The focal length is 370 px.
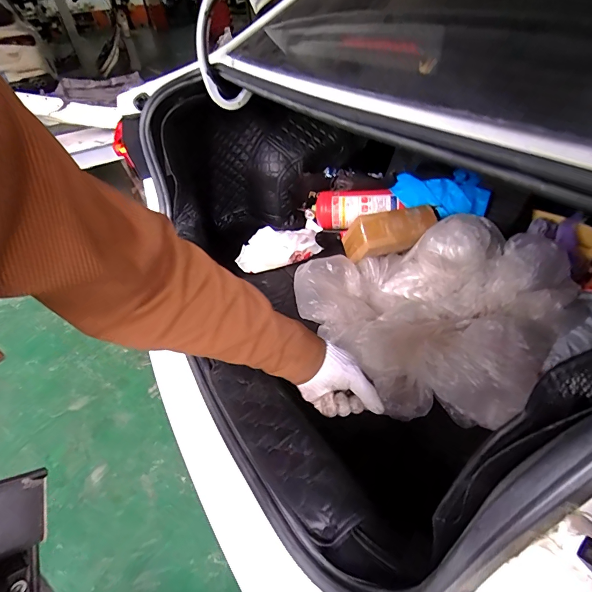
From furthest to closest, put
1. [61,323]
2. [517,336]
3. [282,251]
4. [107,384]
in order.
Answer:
[61,323], [107,384], [282,251], [517,336]

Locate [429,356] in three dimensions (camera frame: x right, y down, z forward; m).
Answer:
(0.241, 0.108, 0.676)

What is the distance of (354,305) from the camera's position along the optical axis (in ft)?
2.911

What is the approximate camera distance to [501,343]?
666 mm

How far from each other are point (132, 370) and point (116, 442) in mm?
383

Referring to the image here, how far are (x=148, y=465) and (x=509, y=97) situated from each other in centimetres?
136.9

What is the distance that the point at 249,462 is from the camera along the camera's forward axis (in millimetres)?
585

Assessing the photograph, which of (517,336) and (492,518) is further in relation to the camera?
(517,336)

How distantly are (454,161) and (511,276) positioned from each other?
1.806ft

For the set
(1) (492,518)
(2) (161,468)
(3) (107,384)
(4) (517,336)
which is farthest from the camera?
(3) (107,384)

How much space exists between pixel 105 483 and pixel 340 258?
40.07 inches

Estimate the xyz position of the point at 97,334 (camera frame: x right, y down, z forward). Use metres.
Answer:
(-0.202, 0.039, 0.379)

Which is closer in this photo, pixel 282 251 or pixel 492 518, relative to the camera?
pixel 492 518

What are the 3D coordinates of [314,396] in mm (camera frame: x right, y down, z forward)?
(27, 149, 556)

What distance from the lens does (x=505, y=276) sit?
82.1 cm

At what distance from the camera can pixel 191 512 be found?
1146mm

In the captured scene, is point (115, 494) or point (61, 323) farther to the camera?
point (61, 323)

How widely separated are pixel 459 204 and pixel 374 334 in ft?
1.818

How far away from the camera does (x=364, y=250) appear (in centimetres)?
97.9

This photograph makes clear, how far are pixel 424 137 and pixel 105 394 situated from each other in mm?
1410

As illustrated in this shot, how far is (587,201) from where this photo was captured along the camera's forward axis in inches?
11.53

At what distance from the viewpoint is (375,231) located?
0.947 meters

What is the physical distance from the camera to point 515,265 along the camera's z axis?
81.8cm
